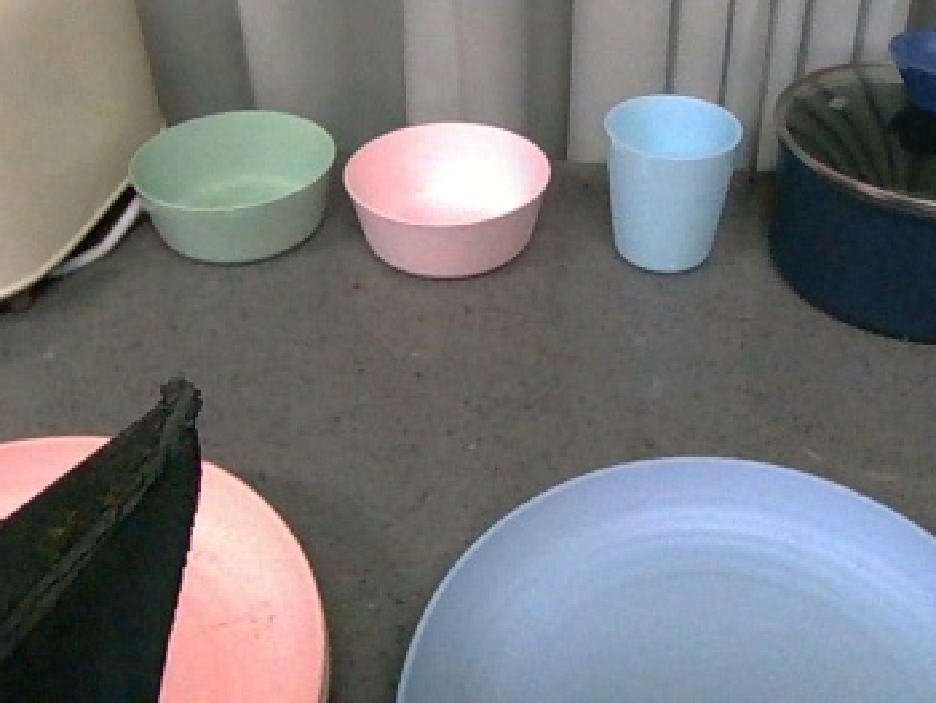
Input: How far should the hand move laterally to line up with the pink plate at 255,594? No need to be exact.
Output: 114 mm left
Input: From the wrist camera, does the light blue plate at 734,648 show up left or right of the gripper?
Output: right
Input: Quick one: in the hand's frame, is the pink plate at 255,594 up or down from the tool line, and how far? No need to be exact.
Output: 248 mm down
Input: How far off are the gripper fingertips from the dark blue lidded pot at 926,204? No need to be exact.
Output: about 444 mm
Input: How far does the arm still need to advance before the fingertips are even with the light blue plate at 734,648? No need to be exact.
Output: about 179 mm
